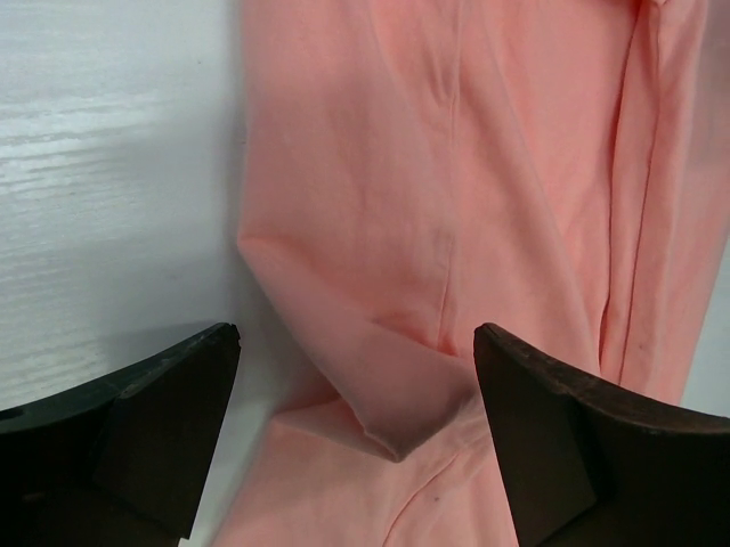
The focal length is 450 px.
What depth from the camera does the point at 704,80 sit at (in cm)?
19.7

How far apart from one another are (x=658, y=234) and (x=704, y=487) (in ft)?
0.637

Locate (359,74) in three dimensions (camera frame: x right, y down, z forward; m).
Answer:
(-0.003, -0.064, 0.139)

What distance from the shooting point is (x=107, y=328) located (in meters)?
0.134

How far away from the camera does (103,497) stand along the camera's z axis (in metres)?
0.078

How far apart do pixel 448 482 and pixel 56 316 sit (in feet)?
0.534

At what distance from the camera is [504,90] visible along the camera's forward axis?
16.1 centimetres

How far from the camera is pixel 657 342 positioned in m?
0.232

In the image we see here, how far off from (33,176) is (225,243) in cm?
5.2

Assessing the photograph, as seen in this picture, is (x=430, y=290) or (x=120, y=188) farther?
(x=430, y=290)

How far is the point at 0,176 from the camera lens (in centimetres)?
11.5

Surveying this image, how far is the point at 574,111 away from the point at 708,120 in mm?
85

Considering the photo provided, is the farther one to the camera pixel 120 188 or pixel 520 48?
pixel 520 48

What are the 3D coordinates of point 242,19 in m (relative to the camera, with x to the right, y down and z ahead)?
(-0.036, -0.075, 0.127)

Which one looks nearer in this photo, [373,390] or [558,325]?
[373,390]

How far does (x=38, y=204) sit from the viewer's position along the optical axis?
120mm

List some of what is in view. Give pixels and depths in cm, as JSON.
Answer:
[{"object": "pink t-shirt", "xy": [456, 205], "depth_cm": 16.6}]

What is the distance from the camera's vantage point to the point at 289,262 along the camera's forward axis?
144 mm
